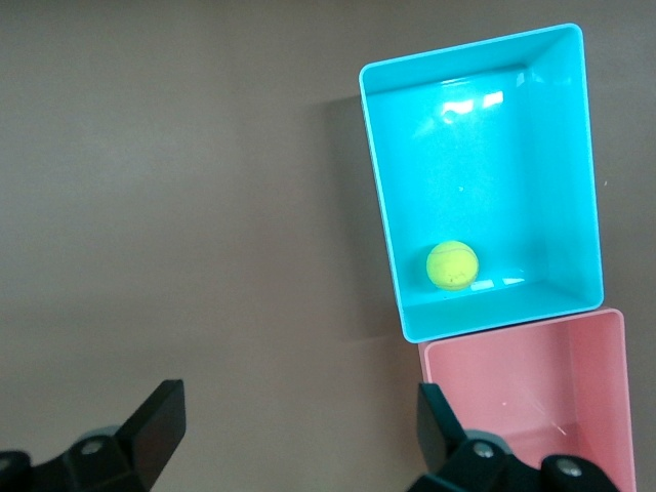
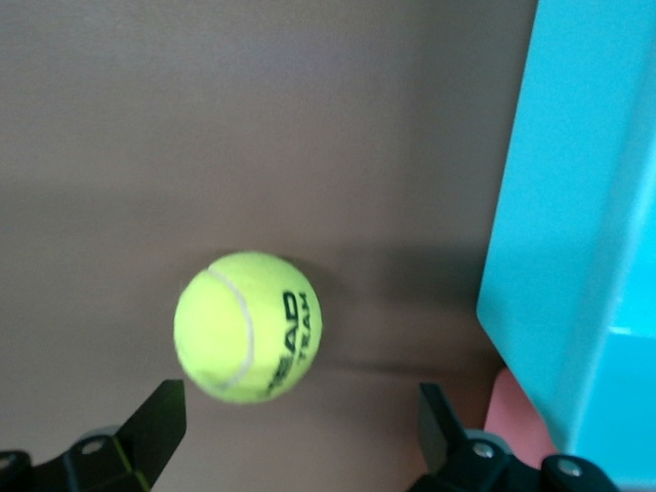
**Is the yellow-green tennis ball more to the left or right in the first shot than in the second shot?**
Right.

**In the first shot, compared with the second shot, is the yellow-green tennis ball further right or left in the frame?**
Right.

